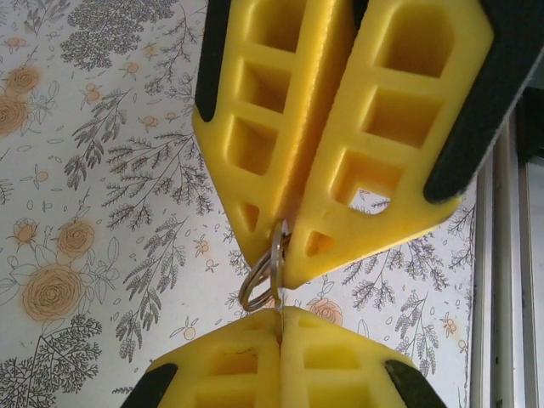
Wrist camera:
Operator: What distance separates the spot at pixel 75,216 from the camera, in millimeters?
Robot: 261 millimeters
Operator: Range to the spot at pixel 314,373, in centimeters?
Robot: 6.1 centimeters
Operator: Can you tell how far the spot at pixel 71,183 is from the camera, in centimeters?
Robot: 27.2 centimeters
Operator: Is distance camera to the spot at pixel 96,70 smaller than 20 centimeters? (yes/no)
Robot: No
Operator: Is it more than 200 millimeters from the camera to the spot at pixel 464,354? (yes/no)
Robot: Yes
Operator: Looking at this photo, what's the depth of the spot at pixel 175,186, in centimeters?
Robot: 28.0 centimeters
